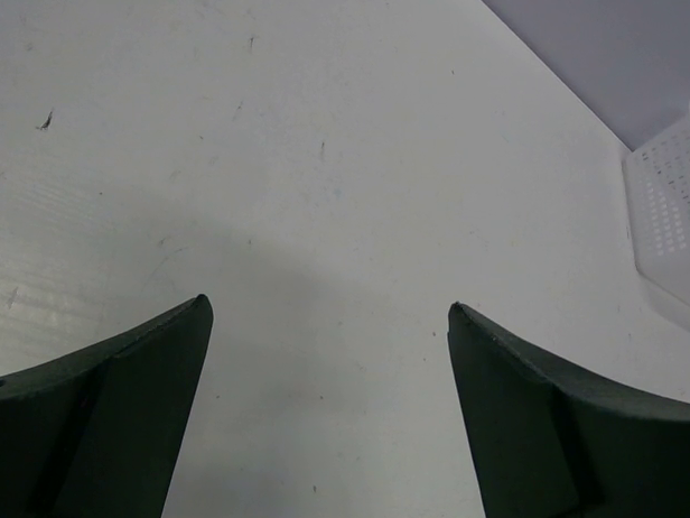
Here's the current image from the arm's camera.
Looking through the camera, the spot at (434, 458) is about 30.8 cm away.
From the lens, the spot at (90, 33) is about 23.9 cm away.
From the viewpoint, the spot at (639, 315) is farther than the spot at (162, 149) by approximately 31.7 cm.
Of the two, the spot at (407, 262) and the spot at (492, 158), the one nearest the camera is the spot at (407, 262).
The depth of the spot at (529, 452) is 8.3 cm.
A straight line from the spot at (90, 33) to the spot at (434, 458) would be 34.1 cm long.
